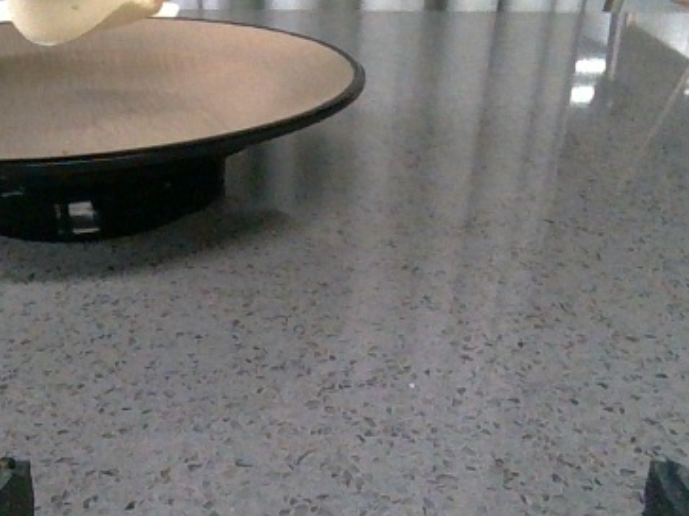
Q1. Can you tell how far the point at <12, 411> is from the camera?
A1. Approx. 17.4 cm

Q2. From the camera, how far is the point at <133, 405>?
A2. Approx. 17.9 cm

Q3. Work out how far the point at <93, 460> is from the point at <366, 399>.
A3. Approx. 6.8 cm

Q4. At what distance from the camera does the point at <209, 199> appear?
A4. Approx. 29.9 cm

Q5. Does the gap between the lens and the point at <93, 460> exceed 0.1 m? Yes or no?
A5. Yes

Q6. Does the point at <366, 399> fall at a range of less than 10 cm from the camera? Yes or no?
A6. No

